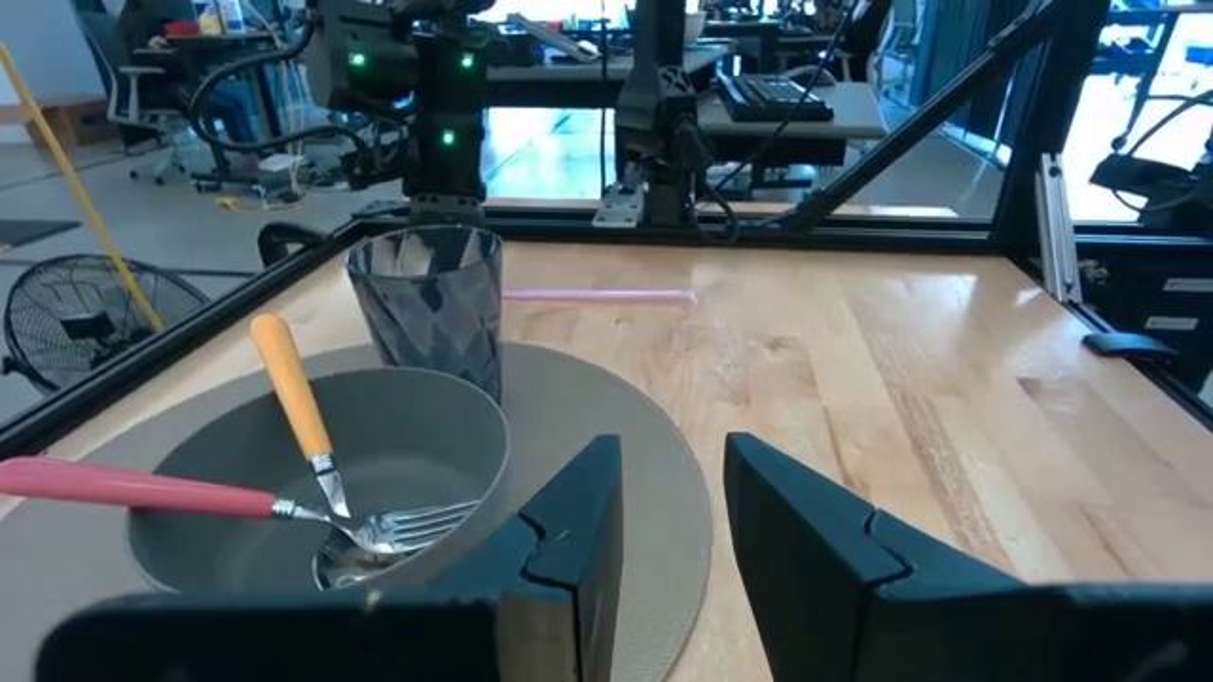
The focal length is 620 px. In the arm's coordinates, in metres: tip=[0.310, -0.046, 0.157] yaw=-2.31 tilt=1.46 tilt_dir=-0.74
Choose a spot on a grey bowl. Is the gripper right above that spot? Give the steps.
Grey bowl: at (457, 427)
Spot straight below the gripper: below the image
Gap right in the image ≈ -0.097 m
Gap up in the image ≈ 0.208 m
Image right, in the arm's axes = (cos(yaw), sin(yaw)) = (cos(-2.31), sin(-2.31)) = (-0.674, -0.739)
Image up, in the arm's axes = (-sin(yaw), cos(yaw)) = (0.739, -0.674)
Move = gap right × image right + gap up × image up = -0.097 × (-0.674, -0.739) + 0.208 × (0.739, -0.674) = (0.219, -0.069) m
Goal = tip + move = (0.310, -0.046) + (0.219, -0.069) = (0.529, -0.115) m
Distance to move = √(0.219² + (-0.069)²) = 0.230 m
Lined up (within 0.02 m)? 0.230 ≥ 0.02, so no
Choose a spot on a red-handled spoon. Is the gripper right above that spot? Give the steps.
Red-handled spoon: at (133, 491)
Spot straight below the gripper: below the image
Gap right in the image ≈ -0.209 m
Gap up in the image ≈ 0.112 m
Image right, in the arm's axes = (cos(yaw), sin(yaw)) = (cos(-2.31), sin(-2.31)) = (-0.674, -0.739)
Image up, in the arm's axes = (-sin(yaw), cos(yaw)) = (0.739, -0.674)
Move = gap right × image right + gap up × image up = -0.209 × (-0.674, -0.739) + 0.112 × (0.739, -0.674) = (0.224, 0.079) m
Goal = tip + move = (0.310, -0.046) + (0.224, 0.079) = (0.534, 0.033) m
Distance to move = √(0.224² + 0.079²) = 0.238 m
Lined up (within 0.02 m)? 0.238 ≥ 0.02, so no
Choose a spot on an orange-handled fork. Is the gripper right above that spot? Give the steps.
Orange-handled fork: at (290, 387)
Spot straight below the gripper: below the image
Gap right in the image ≈ -0.183 m
Gap up in the image ≈ 0.198 m
Image right, in the arm's axes = (cos(yaw), sin(yaw)) = (cos(-2.31), sin(-2.31)) = (-0.674, -0.739)
Image up, in the arm's axes = (-sin(yaw), cos(yaw)) = (0.739, -0.674)
Move = gap right × image right + gap up × image up = -0.183 × (-0.674, -0.739) + 0.198 × (0.739, -0.674) = (0.270, 0.002) m
Goal = tip + move = (0.310, -0.046) + (0.270, 0.002) = (0.580, -0.044) m
Distance to move = √(0.270² + 0.002²) = 0.270 m
Lined up (within 0.02 m)? 0.270 ≥ 0.02, so no
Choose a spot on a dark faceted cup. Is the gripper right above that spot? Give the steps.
Dark faceted cup: at (427, 292)
Spot straight below the gripper: below the image
Gap right in the image ≈ -0.115 m
Gap up in the image ≈ 0.239 m
Image right, in the arm's axes = (cos(yaw), sin(yaw)) = (cos(-2.31), sin(-2.31)) = (-0.674, -0.739)
Image up, in the arm's axes = (-sin(yaw), cos(yaw)) = (0.739, -0.674)
Move = gap right × image right + gap up × image up = -0.115 × (-0.674, -0.739) + 0.239 × (0.739, -0.674) = (0.254, -0.076) m
Goal = tip + move = (0.310, -0.046) + (0.254, -0.076) = (0.564, -0.122) m
Distance to move = √(0.254² + (-0.076)²) = 0.265 m
Lined up (within 0.02 m)? 0.265 ≥ 0.02, so no
